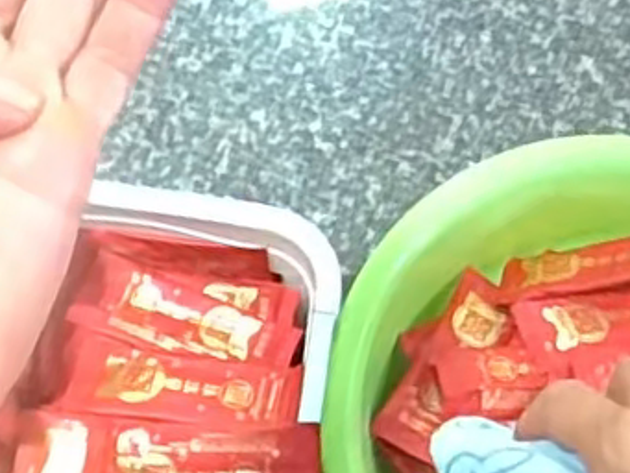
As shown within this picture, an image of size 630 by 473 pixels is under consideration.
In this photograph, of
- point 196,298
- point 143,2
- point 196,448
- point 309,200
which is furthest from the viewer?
point 309,200

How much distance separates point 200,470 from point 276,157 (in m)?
0.247

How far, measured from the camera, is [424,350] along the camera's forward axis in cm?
63.6

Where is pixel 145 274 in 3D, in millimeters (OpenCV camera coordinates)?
(-102, 23, 632)

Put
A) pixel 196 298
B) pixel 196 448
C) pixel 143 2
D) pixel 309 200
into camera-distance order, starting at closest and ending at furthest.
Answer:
pixel 143 2, pixel 196 448, pixel 196 298, pixel 309 200

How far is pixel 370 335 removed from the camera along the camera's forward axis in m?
0.597

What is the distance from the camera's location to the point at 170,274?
2.077ft

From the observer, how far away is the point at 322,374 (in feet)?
1.876

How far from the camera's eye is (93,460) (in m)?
0.581

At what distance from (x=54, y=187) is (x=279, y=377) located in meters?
0.374

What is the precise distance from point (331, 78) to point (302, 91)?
2.3 centimetres

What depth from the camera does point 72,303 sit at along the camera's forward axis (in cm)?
62.8

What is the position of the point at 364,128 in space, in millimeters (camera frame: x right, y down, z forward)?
(35, -75, 728)

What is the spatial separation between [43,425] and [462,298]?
10.35 inches

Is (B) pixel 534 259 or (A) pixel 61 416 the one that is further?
(B) pixel 534 259

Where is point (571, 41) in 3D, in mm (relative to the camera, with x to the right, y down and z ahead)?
(183, -139, 744)

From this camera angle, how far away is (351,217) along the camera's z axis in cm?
70.9

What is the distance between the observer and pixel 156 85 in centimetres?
73.5

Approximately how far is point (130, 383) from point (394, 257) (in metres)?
0.167

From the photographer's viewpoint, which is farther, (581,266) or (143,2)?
(581,266)

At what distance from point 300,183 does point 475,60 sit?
0.155 meters

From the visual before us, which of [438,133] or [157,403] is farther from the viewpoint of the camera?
[438,133]

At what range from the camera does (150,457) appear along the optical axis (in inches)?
22.07
